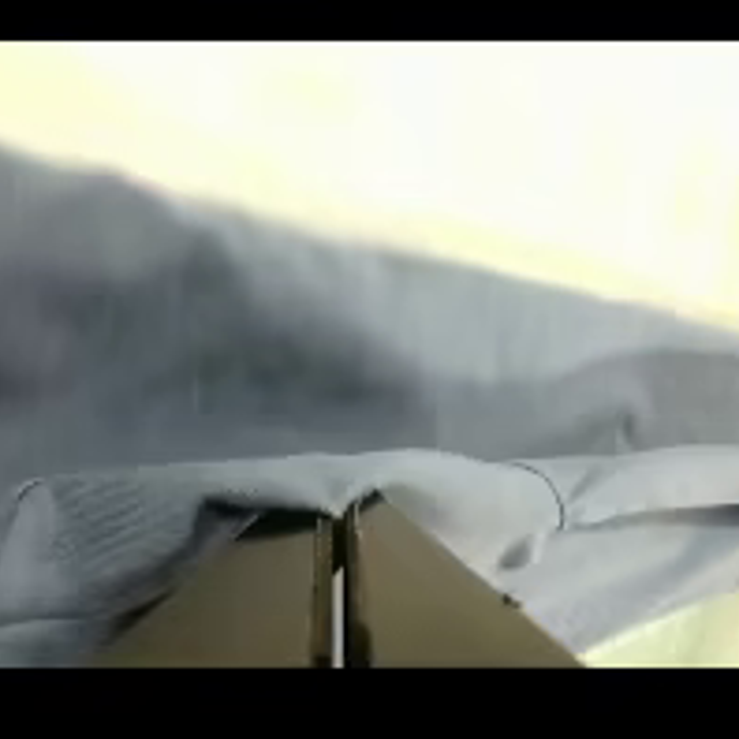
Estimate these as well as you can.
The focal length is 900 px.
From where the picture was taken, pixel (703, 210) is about 40.7 cm away.
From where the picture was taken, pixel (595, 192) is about 33.7 cm away.
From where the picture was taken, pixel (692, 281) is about 41.5 cm away.
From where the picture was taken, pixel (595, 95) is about 32.0 cm away.
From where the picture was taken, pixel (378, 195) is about 25.5 cm away.
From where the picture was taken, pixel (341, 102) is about 23.6 cm away.
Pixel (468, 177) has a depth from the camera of 28.1 cm.
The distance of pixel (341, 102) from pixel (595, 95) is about 12.4 cm.
